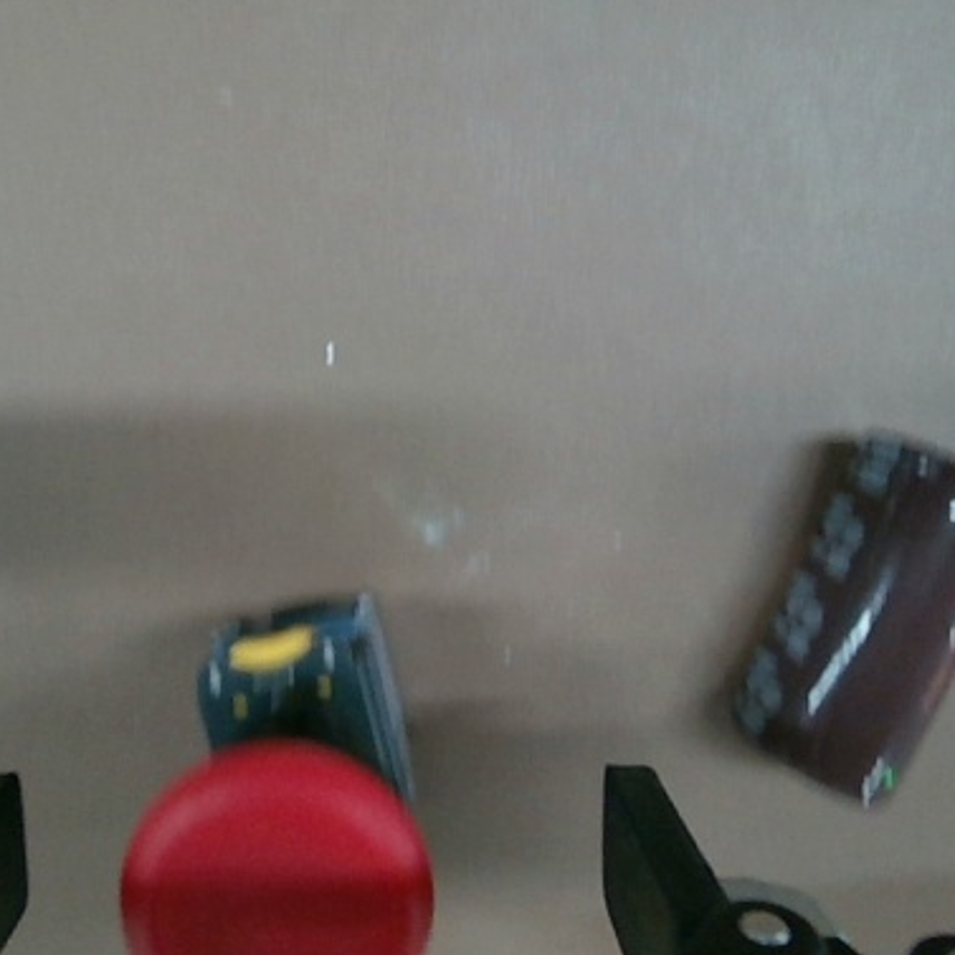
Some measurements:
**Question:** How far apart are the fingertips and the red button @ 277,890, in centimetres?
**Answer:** 4.1 cm

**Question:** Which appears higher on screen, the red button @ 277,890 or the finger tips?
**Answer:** the finger tips

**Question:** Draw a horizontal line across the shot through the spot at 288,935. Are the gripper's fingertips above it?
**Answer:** yes

